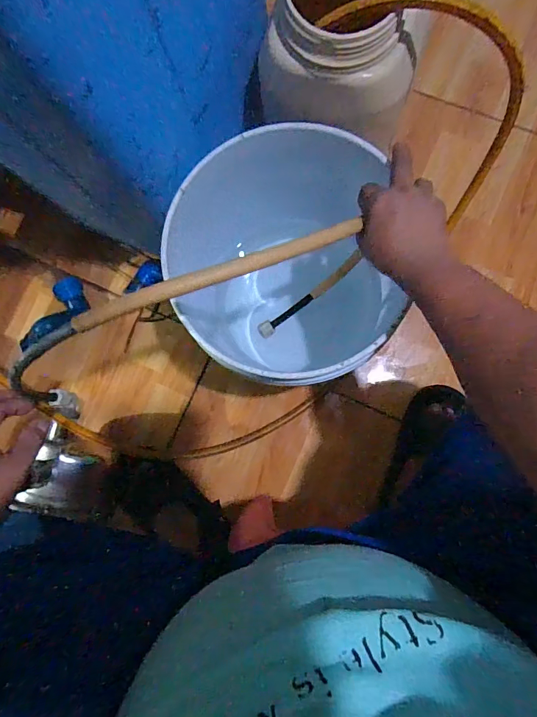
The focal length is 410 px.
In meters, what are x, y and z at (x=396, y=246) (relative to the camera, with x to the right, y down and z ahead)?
(0.120, -0.105, 0.387)

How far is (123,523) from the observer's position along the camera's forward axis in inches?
26.90

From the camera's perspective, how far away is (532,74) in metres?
0.786

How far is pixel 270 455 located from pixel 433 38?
815 mm

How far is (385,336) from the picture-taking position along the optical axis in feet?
1.425

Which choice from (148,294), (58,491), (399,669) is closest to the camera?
(399,669)

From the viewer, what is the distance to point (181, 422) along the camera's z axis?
2.487 ft

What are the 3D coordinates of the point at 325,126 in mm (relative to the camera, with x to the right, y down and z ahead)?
(63, -255, 453)

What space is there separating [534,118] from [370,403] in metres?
0.636

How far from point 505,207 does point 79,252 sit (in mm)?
805

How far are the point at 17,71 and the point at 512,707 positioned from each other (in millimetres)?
858

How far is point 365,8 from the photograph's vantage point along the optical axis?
0.375 meters

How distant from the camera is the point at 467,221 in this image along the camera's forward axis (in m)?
0.761

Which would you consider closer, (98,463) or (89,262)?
(98,463)

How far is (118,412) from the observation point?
2.536 feet

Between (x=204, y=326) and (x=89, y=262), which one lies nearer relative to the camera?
(x=204, y=326)

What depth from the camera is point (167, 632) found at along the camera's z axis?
0.323 m

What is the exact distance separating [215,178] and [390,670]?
1.594 feet

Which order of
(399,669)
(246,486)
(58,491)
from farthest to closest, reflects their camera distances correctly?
(246,486) > (58,491) > (399,669)

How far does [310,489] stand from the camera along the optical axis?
733 millimetres

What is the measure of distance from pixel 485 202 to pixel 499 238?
0.073 metres

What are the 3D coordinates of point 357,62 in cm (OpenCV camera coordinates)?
(8.8, -29.2, 40.6)

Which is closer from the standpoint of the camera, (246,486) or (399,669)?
(399,669)
